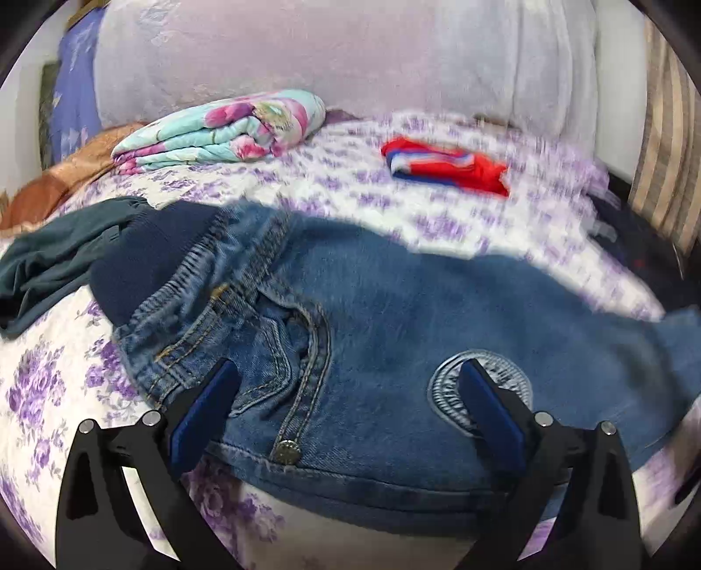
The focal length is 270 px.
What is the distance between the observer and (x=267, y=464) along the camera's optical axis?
82 mm

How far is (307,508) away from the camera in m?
0.08

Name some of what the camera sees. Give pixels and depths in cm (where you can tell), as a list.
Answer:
- crumpled dark teal garment [53,254]
- purple-flowered white sheet [44,386]
- dark navy ribbed waistband [155,256]: 10.5 cm

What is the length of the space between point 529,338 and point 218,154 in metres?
0.49

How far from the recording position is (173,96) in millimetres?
557

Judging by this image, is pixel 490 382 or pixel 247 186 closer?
pixel 490 382

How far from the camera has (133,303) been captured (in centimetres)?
9.4

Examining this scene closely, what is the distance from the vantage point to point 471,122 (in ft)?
2.01

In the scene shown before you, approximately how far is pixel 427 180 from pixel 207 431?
428 mm

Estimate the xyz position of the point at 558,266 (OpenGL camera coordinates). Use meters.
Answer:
(0.239, 0.026, -0.236)

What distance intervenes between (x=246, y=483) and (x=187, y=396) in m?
0.05

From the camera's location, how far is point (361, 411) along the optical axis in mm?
99

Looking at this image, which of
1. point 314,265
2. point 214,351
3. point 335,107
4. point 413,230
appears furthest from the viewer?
point 335,107

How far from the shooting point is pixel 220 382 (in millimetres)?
86

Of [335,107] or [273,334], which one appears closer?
[273,334]

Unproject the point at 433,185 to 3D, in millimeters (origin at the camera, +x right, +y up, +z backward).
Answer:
(133, 160, -383)

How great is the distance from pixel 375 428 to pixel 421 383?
0.03 m

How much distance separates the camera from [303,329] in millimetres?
120
